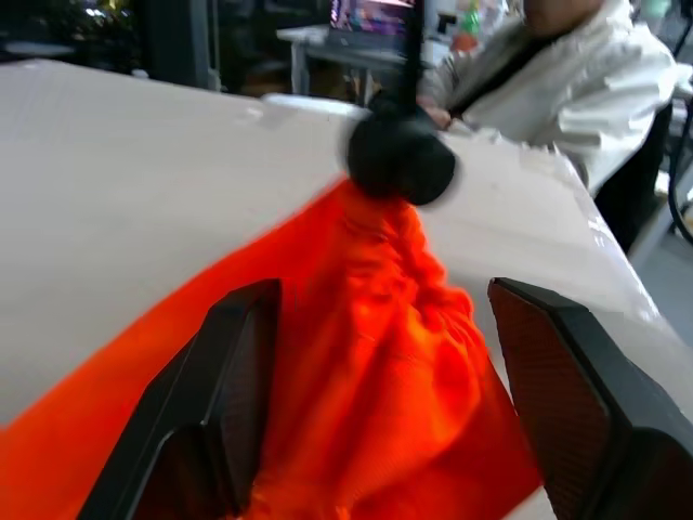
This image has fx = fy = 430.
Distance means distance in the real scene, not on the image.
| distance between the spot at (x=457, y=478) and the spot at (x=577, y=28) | 41.6 inches |
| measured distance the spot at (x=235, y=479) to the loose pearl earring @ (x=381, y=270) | loose pearl earring not found |
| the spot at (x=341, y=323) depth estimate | 3.4 inches |
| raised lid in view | false |
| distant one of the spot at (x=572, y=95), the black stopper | the spot at (x=572, y=95) |
